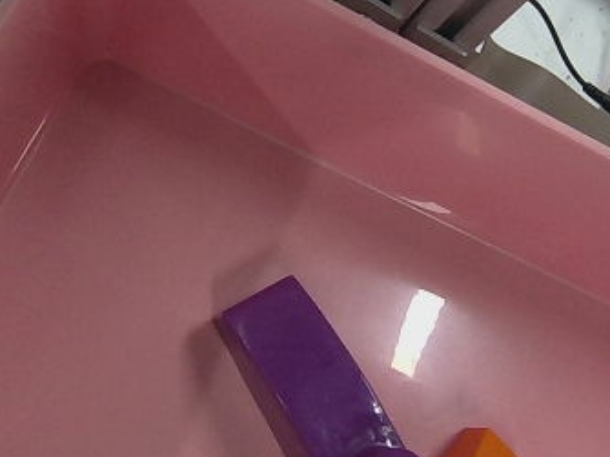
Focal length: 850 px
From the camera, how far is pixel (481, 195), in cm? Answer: 33.8 cm.
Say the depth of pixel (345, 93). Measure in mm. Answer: 307 mm.
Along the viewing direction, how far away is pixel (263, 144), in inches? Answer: 14.0 in.
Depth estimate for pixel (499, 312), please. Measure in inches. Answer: 14.5 in.
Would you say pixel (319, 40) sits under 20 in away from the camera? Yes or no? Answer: Yes.
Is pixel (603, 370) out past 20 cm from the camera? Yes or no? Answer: Yes.
